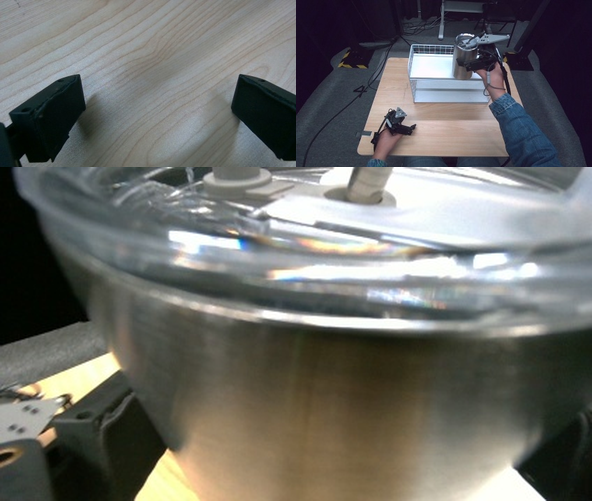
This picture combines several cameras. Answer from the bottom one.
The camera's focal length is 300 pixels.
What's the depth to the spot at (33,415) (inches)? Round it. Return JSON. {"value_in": 12}
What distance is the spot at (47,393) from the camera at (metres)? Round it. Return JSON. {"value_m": 0.45}
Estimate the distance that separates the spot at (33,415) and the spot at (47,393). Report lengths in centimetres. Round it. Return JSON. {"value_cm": 18}
